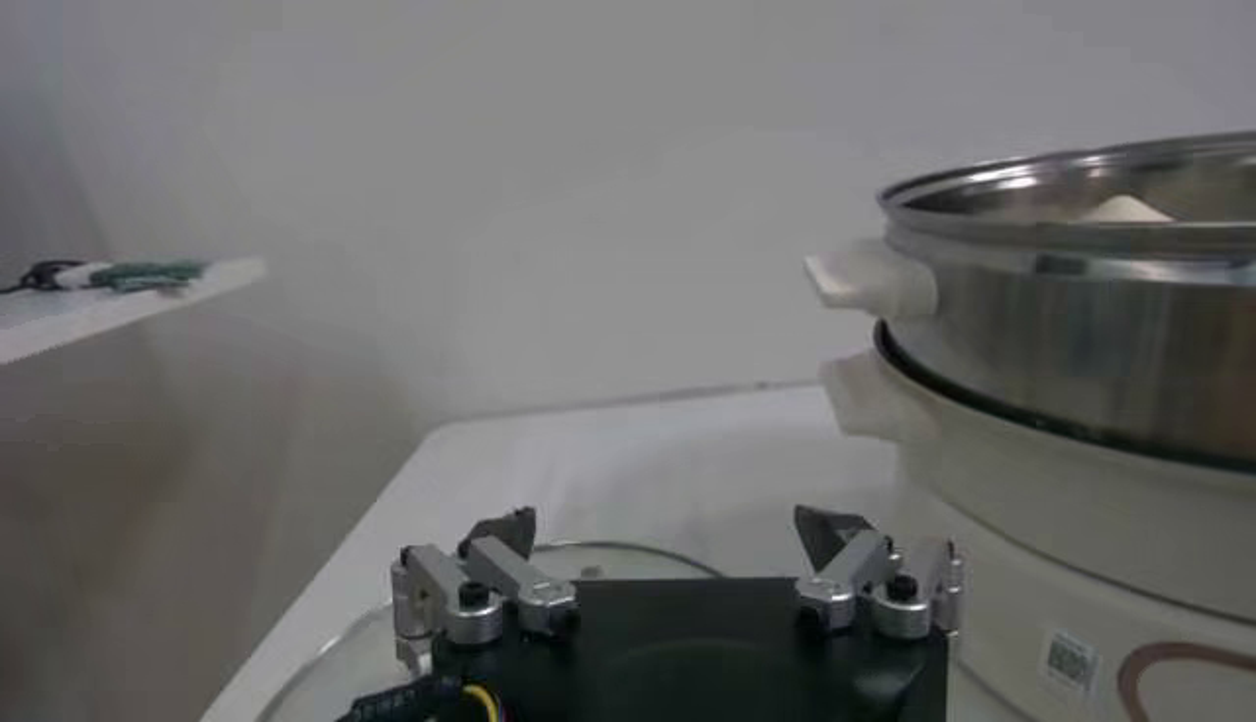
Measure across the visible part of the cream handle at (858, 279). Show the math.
Actual size ≈ 5.1 cm
Opposite edges: (811, 279), (933, 279)
Size in the image = 933 - 811 = 122 px
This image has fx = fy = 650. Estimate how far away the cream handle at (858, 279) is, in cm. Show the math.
Depth = focal length · actual size / size in the image = 650 · 5.1 / 122 = 27.2 cm
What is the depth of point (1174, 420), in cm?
19.1
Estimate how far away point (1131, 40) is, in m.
0.549
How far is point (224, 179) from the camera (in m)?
0.634
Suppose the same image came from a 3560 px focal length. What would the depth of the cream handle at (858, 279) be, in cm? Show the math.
Depth = focal length · actual size / size in the image = 3560 · 5.1 / 122 = 148.8 cm
